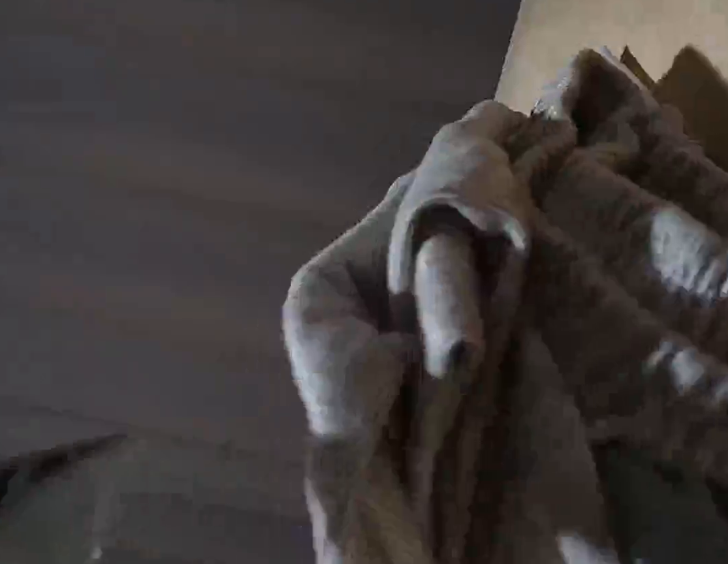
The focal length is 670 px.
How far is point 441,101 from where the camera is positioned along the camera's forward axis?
0.962 meters

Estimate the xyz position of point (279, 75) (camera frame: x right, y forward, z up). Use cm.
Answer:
(-12.2, 94.4, 29.7)

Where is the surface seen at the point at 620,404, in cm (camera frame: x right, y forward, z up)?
(4.7, 12.1, -2.3)

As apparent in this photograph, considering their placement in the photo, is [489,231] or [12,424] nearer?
[489,231]

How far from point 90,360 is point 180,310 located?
20.6 centimetres

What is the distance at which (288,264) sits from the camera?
3.541 ft

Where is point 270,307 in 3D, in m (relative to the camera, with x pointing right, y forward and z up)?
(-0.157, 1.116, -0.045)

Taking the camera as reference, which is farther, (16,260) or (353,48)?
(16,260)

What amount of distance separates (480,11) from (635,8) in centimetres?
69.8

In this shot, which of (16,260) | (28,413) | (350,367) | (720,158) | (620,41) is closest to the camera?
(350,367)

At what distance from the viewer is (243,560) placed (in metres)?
1.370

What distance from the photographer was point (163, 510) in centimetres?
131.7

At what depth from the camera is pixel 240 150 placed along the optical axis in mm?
994

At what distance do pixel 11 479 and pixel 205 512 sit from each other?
1.332m

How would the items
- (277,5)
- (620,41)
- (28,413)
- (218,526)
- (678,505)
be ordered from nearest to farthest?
(678,505) → (620,41) → (277,5) → (28,413) → (218,526)

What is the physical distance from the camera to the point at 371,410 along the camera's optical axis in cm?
10.9

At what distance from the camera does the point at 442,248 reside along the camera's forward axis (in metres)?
0.119

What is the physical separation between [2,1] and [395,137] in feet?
1.999

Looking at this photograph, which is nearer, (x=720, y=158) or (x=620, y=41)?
(x=720, y=158)

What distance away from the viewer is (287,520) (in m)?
1.319

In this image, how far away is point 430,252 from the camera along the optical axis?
119 millimetres

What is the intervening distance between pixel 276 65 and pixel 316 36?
0.070m

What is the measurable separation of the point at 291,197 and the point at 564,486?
3.085 ft
